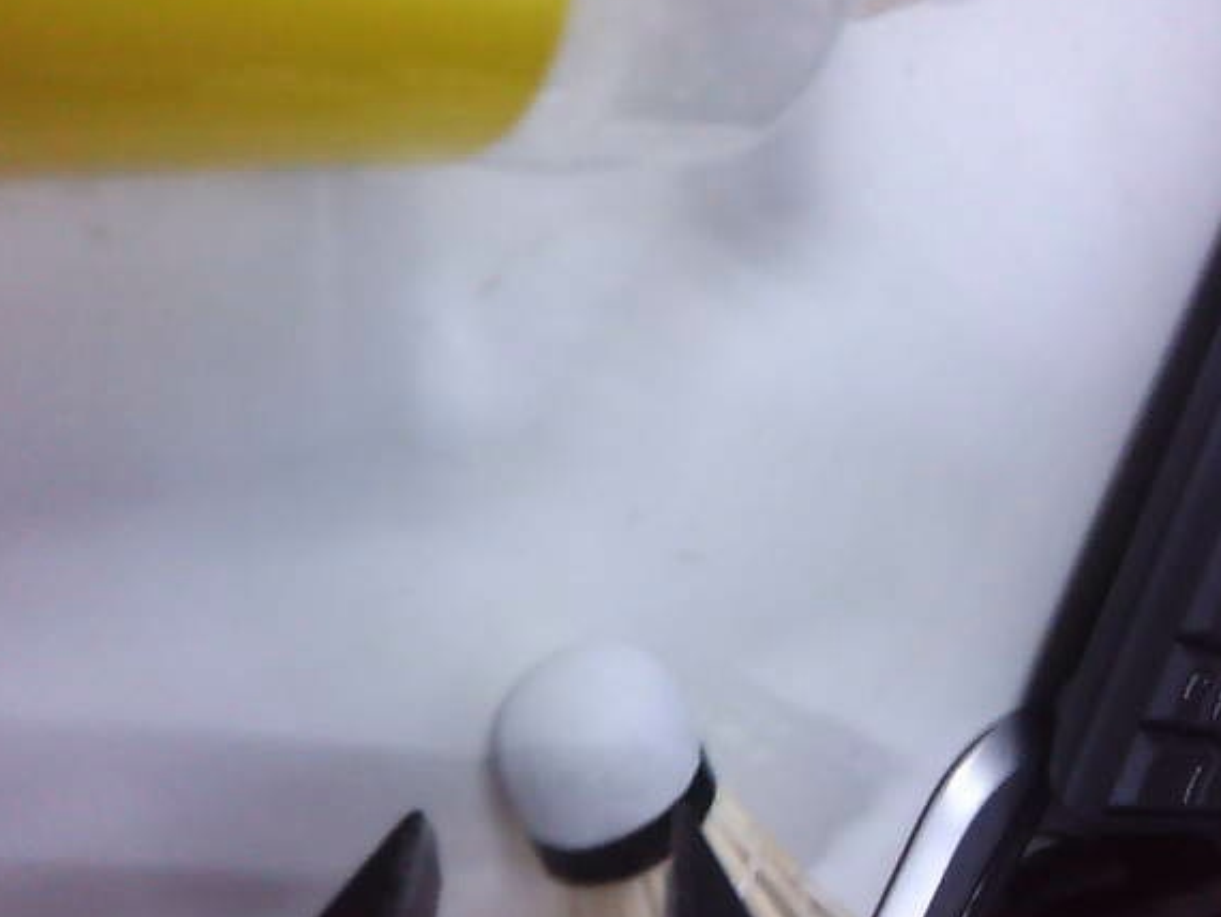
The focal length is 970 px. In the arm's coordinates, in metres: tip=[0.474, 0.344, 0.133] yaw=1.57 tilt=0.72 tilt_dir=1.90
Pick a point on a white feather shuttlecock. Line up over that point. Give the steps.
White feather shuttlecock: pixel (598, 744)
Spot straight below the gripper: (389, 650)
Gap right in the image ≈ 0.025 m
Gap up in the image ≈ -0.019 m
Image right, in the arm's axes = (cos(yaw), sin(yaw)) = (cos(1.57), sin(1.57)) = (0.001, 1.000)
Image up, in the arm's axes = (-sin(yaw), cos(yaw)) = (-1.000, 0.001)
Move = gap right · image right + gap up · image up = 0.025 · (0.001, 1.000) + (-0.019) · (-1.000, 0.001) = (0.019, 0.025) m
Target = tip + move = (0.474, 0.344) + (0.019, 0.025) = (0.493, 0.369) m
Length of the move = √(0.019² + 0.025²) = 0.031 m
Lined up to begin with (within 0.02 m)? 0.031 ≥ 0.02, so no
